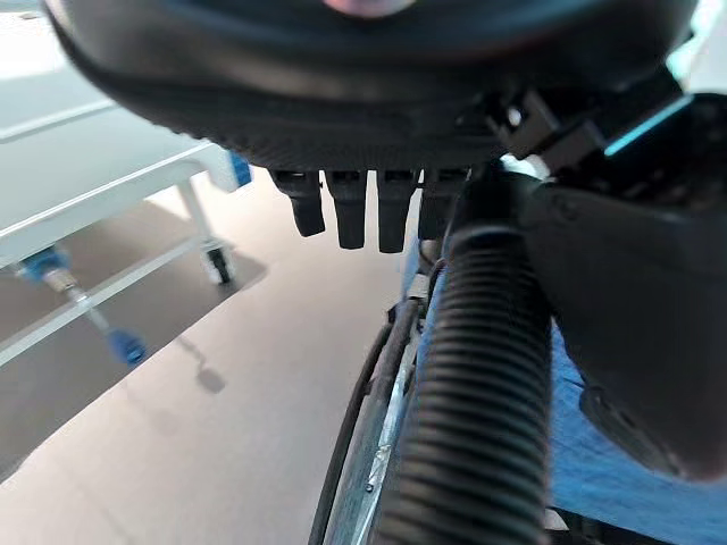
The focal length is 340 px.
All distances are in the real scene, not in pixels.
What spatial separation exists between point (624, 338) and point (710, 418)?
0.02 m

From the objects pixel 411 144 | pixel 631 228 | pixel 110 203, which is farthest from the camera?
pixel 110 203

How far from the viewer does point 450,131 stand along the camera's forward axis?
0.06 meters

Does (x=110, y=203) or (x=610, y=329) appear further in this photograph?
(x=110, y=203)

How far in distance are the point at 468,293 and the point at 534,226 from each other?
1.6 cm

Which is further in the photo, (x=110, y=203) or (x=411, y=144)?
(x=110, y=203)

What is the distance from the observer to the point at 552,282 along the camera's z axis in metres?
0.06

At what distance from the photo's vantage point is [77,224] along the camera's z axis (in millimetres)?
530

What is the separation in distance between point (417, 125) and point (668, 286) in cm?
4.5

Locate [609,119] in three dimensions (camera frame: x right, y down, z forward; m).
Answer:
(0.034, -0.024, 0.050)

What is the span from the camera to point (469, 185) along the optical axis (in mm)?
80

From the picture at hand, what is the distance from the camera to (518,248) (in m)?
0.07

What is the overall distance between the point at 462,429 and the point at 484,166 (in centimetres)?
5.7

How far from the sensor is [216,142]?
66 millimetres

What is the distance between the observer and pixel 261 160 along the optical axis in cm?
7.6

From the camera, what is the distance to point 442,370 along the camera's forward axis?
5.5 centimetres

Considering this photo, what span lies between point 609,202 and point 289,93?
1.95 inches

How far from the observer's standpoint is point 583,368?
65mm

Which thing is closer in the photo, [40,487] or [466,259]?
[466,259]

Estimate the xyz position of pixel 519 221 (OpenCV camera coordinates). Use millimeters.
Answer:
(26, -12, 65)

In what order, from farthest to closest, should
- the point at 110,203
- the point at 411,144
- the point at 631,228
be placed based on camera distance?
1. the point at 110,203
2. the point at 411,144
3. the point at 631,228

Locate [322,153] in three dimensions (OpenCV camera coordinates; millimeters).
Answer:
(-12, -28, 73)

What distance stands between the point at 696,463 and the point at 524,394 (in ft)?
0.10
